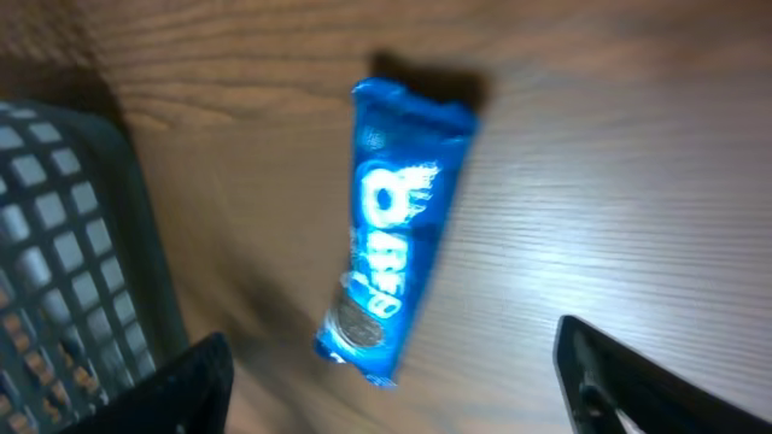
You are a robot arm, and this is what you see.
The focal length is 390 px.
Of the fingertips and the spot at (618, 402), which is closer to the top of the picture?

The fingertips.

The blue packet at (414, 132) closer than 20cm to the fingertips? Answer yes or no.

Yes.

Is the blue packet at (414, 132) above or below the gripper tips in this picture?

Above.

